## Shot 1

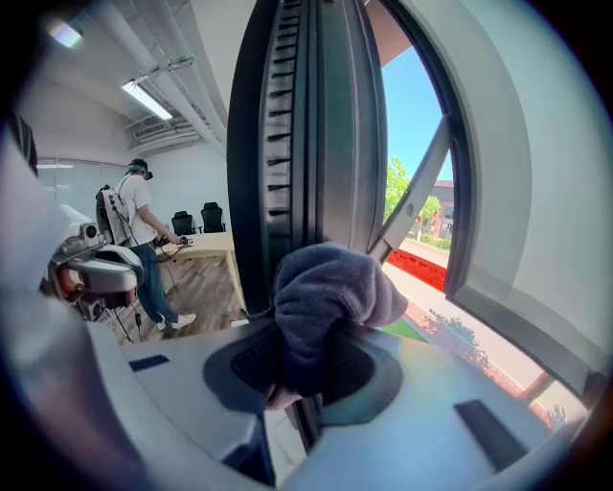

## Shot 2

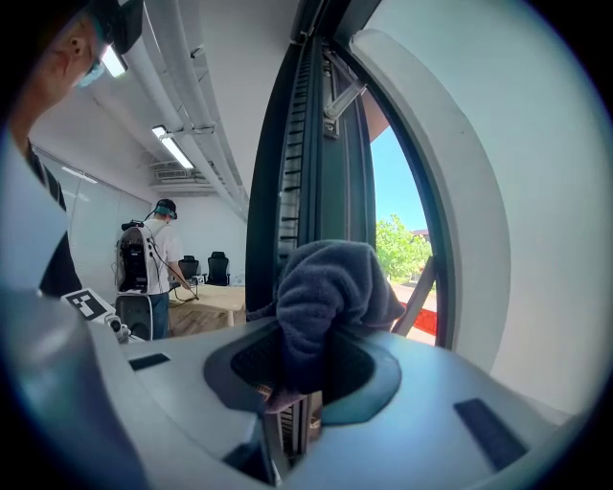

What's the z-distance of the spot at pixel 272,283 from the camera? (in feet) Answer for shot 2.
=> 0.4 feet
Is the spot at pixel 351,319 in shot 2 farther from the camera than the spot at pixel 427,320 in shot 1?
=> no
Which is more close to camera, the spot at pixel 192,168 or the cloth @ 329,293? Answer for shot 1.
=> the cloth @ 329,293
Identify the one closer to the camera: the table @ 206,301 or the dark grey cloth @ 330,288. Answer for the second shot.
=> the dark grey cloth
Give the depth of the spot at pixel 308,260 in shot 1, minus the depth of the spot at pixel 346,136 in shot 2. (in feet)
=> -0.2 feet
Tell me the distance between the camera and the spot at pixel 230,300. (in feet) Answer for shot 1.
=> 6.0 feet
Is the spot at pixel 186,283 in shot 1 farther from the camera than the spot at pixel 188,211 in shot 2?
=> no
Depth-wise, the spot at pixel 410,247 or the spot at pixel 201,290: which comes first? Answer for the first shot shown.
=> the spot at pixel 201,290
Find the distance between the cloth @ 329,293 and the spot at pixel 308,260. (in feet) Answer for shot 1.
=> 0.1 feet
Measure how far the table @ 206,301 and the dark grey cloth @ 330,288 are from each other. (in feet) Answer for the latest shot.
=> 5.1 feet
